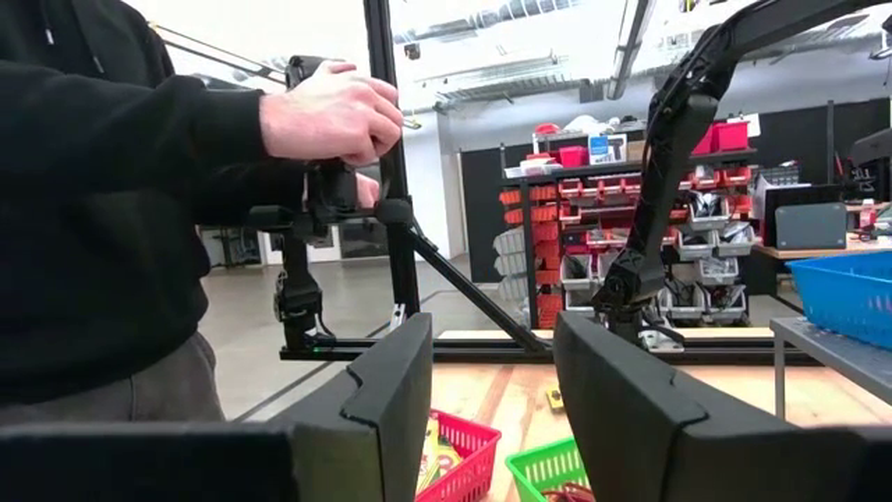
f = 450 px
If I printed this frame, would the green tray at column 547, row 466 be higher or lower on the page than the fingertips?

Lower

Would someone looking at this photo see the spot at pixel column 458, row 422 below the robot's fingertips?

Yes

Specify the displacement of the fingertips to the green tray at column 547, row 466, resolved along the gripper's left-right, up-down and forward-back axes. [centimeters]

Right: 7.5 cm, down: 25.5 cm and forward: 20.6 cm

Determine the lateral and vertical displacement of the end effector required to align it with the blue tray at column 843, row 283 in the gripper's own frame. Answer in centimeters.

Right: 31.1 cm and down: 9.6 cm

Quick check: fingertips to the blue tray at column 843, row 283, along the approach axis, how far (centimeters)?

23.8 cm

